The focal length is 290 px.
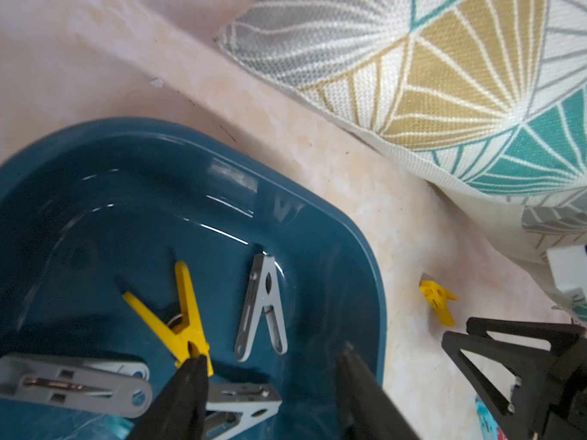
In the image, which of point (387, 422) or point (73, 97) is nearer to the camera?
point (387, 422)

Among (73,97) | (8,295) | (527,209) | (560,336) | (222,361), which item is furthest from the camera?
(560,336)

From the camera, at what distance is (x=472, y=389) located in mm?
339

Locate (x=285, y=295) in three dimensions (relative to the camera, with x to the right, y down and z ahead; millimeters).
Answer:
(-6, 44, 187)

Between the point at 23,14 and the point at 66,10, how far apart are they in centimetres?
1.8

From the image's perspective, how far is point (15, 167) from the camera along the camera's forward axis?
6.7cm

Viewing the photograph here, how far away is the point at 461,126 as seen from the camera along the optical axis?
14.6cm

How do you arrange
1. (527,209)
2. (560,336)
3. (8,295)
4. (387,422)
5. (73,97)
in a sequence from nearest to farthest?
1. (387,422)
2. (8,295)
3. (73,97)
4. (527,209)
5. (560,336)

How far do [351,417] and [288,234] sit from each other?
9.3 centimetres

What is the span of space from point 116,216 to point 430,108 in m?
0.153

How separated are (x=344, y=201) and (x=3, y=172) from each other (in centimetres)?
21.0

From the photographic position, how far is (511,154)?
167mm

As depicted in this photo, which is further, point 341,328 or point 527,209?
point 527,209

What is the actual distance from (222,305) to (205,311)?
1.0 centimetres

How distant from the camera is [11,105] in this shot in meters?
0.114

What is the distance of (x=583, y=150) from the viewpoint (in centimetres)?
17.5

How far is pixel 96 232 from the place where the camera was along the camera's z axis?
12.5 centimetres

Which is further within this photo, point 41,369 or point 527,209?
point 527,209

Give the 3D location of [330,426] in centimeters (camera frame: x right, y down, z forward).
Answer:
(1.8, 9.7, 15.4)

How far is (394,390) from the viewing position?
258mm

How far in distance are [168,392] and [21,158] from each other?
67mm

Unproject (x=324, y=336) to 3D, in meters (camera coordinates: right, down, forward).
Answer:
(0.017, 0.062, 0.173)

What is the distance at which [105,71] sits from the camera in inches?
5.43
